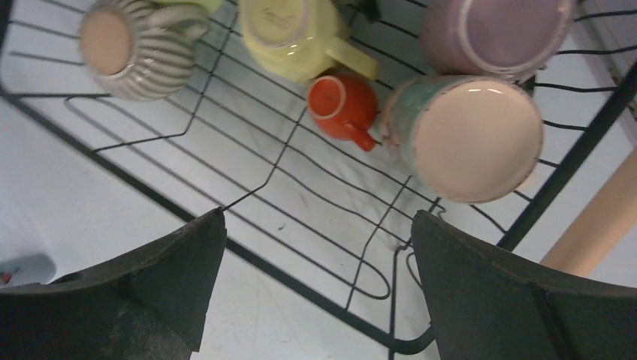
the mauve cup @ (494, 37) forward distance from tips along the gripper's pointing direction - 133 mm
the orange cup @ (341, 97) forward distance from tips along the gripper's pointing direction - 152 mm
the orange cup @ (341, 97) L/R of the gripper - right
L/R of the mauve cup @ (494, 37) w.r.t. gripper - right
